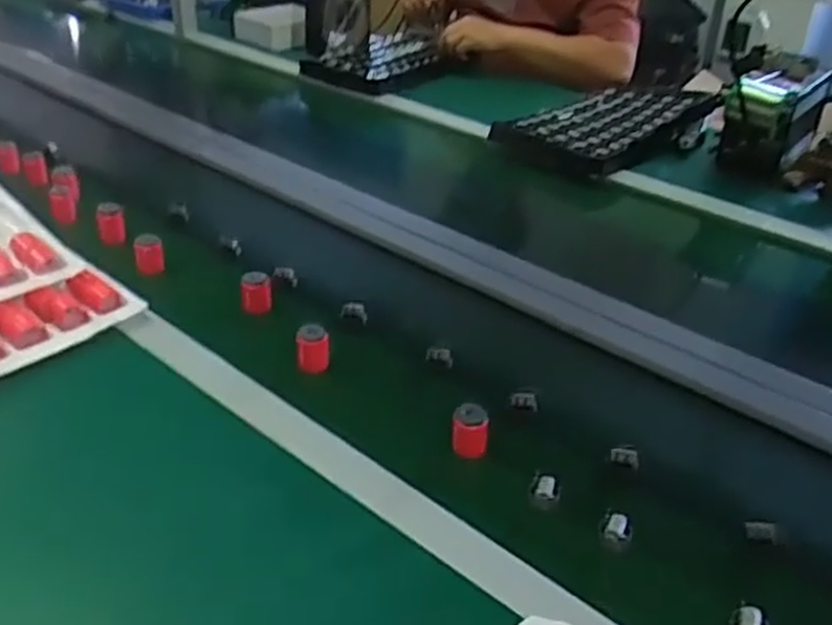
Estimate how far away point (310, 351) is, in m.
0.84
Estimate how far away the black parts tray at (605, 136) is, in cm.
143.9
